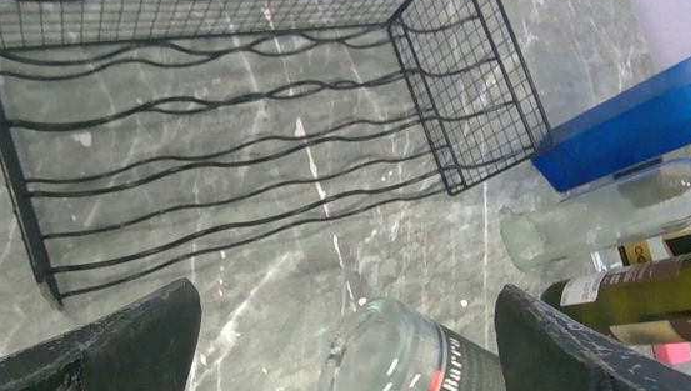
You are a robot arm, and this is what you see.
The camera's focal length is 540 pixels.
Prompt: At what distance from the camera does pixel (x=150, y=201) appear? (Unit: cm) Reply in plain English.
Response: The estimated depth of pixel (x=150, y=201) from the camera is 42.4 centimeters.

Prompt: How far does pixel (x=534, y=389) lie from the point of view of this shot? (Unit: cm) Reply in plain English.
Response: Pixel (x=534, y=389) lies at roughly 11.1 centimeters from the camera.

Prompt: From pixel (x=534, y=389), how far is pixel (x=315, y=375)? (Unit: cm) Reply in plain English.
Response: Taking depth into account, pixel (x=534, y=389) and pixel (x=315, y=375) are 35.2 centimeters apart.

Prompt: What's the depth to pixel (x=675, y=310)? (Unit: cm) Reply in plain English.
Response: The range from the camera to pixel (x=675, y=310) is 43.1 centimeters.

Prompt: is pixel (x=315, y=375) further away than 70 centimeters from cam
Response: no

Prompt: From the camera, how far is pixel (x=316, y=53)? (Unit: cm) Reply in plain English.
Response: Seen from the camera, pixel (x=316, y=53) lies at a depth of 53.4 centimeters.

